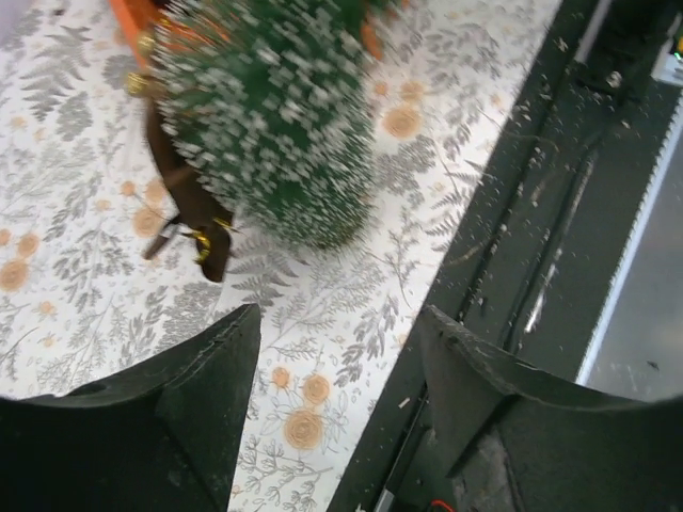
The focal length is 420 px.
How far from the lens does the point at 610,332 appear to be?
1.333ft

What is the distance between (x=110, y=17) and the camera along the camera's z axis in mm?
589

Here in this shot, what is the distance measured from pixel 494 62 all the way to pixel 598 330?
0.326 m

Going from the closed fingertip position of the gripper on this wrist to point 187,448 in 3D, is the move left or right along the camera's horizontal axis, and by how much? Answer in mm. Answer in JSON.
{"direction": "left", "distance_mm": 29}

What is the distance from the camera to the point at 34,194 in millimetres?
531

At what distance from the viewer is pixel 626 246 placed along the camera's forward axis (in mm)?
424

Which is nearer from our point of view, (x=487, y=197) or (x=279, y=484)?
(x=279, y=484)

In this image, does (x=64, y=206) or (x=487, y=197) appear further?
(x=64, y=206)

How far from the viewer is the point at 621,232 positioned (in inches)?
16.83

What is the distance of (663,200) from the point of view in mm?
431

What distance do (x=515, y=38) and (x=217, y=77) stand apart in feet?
1.499

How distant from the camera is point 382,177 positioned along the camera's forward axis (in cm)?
47.6

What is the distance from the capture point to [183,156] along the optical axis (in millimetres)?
194

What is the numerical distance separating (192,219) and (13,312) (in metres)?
0.426

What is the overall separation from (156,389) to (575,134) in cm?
51.2

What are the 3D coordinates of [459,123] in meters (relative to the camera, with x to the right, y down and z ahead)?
(0.135, -0.159, 0.481)

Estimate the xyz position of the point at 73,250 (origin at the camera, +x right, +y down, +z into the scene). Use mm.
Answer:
(-330, -12, 504)

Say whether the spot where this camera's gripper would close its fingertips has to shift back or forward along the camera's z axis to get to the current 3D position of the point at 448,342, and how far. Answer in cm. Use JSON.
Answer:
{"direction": "back", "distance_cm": 4.2}

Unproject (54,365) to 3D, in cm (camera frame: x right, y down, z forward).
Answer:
(-33.0, 12.1, 47.1)

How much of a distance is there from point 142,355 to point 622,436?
49.5cm

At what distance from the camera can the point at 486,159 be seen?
467mm

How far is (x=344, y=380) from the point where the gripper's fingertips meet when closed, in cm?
29.8

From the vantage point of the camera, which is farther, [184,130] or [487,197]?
[487,197]

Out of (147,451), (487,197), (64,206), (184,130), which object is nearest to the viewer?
(147,451)

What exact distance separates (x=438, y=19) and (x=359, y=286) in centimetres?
35.3

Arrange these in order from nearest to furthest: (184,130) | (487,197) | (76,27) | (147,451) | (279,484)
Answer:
(147,451), (184,130), (279,484), (487,197), (76,27)

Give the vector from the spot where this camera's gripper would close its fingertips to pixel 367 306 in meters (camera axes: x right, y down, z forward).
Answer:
(0.028, 0.030, 0.294)
